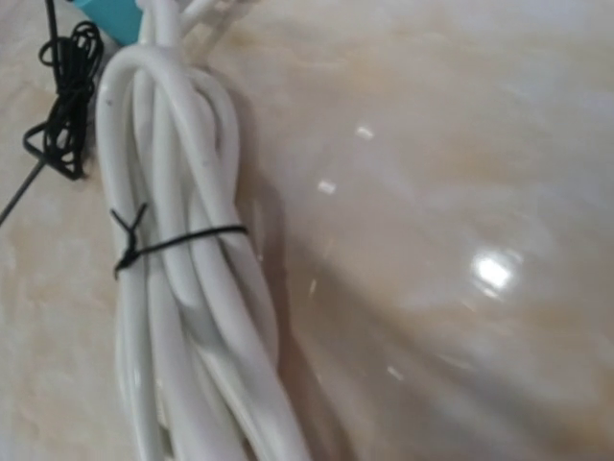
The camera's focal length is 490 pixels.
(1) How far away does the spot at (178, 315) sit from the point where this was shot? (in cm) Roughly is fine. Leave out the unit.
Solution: 11
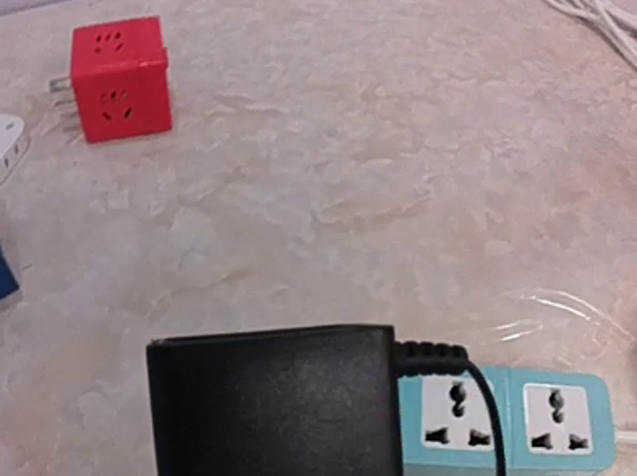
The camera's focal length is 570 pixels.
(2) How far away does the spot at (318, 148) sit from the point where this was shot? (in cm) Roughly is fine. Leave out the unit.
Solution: 37
